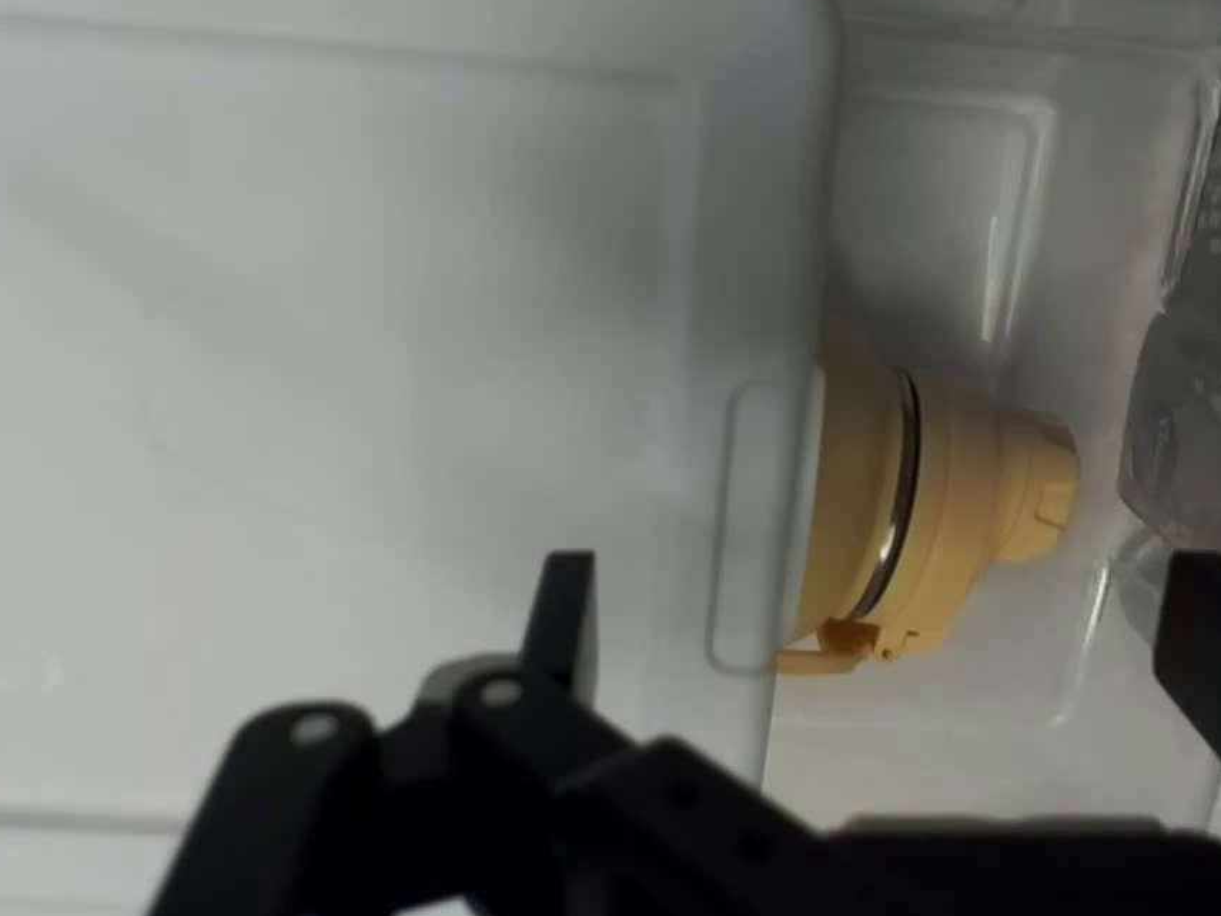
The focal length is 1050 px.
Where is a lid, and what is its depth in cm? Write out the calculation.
Pixel: (946, 511)
Endpoints: (916, 653), (956, 386)
Size in the image = √((956 − 916)² + (653 − 386)²) = 270 px
True size ≈ 7.0 cm
Distance from the camera = focal length × true size / size in the image = 1050 × 7.0 / 270 = 27.2 cm
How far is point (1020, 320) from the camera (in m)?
0.30
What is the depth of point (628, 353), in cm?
17.9
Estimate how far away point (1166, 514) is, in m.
0.30
